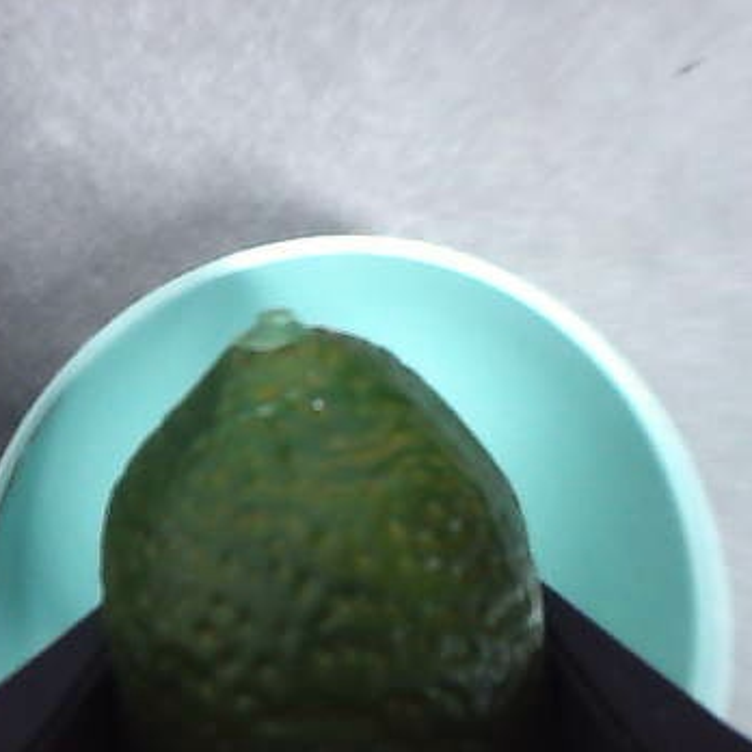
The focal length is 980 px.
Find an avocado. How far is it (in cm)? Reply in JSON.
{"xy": [323, 591], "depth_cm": 8.3}
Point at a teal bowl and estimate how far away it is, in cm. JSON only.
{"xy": [601, 472], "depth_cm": 18.2}
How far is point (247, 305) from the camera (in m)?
0.170
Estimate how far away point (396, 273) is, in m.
0.171
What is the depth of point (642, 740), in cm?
8.4
